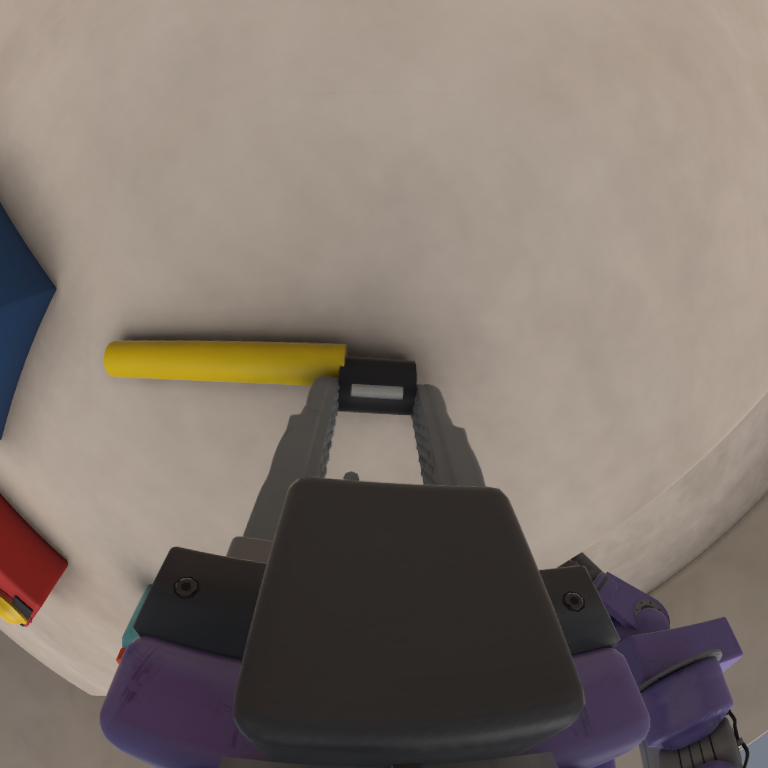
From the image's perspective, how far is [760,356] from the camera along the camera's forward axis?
185 millimetres

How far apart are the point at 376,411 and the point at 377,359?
2.4cm

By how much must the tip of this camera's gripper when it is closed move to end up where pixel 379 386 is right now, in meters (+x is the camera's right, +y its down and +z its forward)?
(0.002, -0.005, -0.008)

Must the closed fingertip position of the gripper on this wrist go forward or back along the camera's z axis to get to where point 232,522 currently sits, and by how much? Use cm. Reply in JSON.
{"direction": "forward", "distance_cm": 5.8}

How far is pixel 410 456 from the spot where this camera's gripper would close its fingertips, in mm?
54

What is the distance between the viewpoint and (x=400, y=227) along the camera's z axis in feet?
0.52

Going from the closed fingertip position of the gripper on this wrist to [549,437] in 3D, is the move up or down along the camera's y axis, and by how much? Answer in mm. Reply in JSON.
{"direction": "down", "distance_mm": 25}

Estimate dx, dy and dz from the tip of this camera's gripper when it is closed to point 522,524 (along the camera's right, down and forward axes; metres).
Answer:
(0.099, 0.090, 0.064)

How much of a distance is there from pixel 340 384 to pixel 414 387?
1.26 inches

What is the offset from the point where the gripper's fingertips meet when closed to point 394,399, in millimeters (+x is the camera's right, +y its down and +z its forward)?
(8, 1, -6)

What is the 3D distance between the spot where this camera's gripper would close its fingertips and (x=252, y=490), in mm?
108

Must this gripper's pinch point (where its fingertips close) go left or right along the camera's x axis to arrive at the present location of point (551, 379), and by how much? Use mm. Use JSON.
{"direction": "right", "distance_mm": 94}

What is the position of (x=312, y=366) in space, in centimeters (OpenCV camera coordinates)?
(-3.2, -0.8, 16.3)

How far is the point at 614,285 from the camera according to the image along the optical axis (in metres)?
0.17

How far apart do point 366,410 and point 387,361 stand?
24 mm

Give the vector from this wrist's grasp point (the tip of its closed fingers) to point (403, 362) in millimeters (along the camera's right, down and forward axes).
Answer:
(12, -16, 0)

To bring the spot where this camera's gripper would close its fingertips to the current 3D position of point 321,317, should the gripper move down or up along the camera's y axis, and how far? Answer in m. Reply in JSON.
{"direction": "up", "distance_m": 0.038}

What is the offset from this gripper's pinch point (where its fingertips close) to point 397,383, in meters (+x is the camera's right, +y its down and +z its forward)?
(0.009, -0.006, -0.007)

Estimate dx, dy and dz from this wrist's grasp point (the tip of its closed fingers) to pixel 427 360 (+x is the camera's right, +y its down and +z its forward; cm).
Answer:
(2.5, -1.8, 1.5)

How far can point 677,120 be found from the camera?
0.13 m
